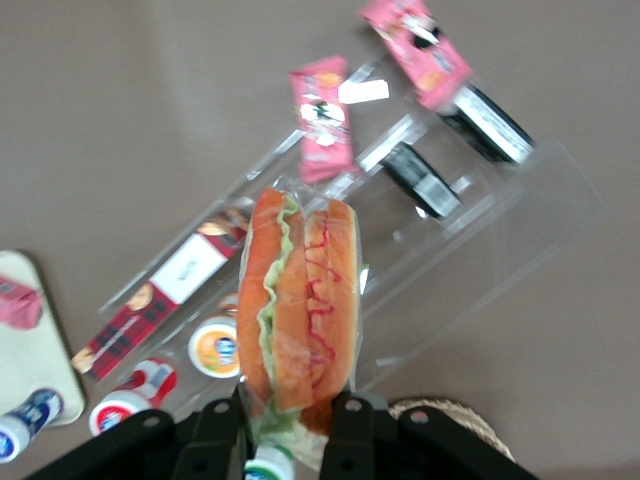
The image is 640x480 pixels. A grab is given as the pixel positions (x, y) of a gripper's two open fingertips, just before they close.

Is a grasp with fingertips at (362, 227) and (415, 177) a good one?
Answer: No

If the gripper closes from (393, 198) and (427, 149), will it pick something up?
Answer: Yes

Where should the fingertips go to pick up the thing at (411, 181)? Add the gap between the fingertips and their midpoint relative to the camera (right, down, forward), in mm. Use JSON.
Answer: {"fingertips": [[395, 199], [435, 158]], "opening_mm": 53, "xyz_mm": [85, -57, 360]}

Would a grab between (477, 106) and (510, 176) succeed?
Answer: No

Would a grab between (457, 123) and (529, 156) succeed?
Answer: No

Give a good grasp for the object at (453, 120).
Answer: [[460, 150], [502, 104]]

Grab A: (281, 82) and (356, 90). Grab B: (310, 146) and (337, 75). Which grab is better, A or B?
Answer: A

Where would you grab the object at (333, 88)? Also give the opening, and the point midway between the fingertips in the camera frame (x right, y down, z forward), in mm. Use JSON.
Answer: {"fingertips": [[293, 127], [357, 119]], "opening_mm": 71, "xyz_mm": [1, -130, 427]}

